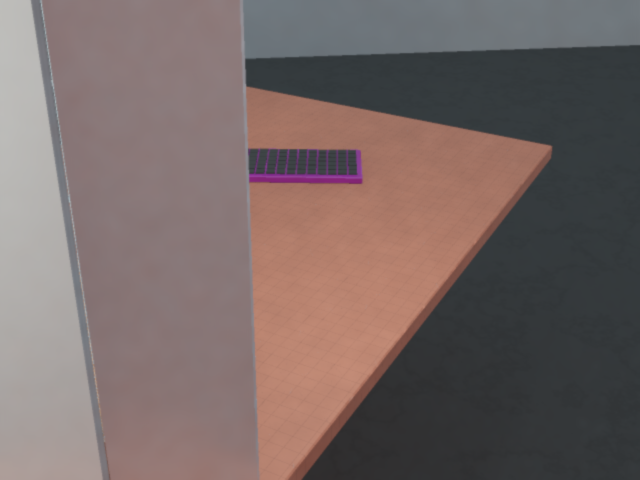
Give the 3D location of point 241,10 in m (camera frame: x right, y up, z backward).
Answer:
(-0.064, 0.187, -0.721)

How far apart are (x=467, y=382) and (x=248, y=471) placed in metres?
1.29

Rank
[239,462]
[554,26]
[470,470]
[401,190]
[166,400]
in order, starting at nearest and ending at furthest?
[166,400]
[239,462]
[401,190]
[470,470]
[554,26]

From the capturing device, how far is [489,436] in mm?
1991

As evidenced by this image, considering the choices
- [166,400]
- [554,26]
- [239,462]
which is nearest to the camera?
[166,400]

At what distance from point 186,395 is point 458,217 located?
76.0cm

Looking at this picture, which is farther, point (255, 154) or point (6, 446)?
point (255, 154)

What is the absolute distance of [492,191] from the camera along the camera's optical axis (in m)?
1.61

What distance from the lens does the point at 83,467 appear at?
898 mm

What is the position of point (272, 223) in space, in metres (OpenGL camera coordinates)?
(-0.080, 0.028, -1.495)

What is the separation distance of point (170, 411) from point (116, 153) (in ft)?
0.93

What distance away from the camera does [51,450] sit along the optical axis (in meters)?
0.89

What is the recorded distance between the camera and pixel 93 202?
762 mm

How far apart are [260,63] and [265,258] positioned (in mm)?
3075

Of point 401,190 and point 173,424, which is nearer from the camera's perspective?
point 173,424

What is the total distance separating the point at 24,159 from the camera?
0.73 m

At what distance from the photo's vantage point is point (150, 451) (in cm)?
90.6

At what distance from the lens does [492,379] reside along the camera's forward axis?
7.125ft

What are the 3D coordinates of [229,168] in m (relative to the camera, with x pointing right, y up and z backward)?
(-0.079, 0.063, -0.778)

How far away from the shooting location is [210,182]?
30.71 inches

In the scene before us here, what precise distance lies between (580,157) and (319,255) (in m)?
2.22

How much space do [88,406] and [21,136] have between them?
279mm

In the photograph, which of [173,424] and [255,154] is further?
[255,154]
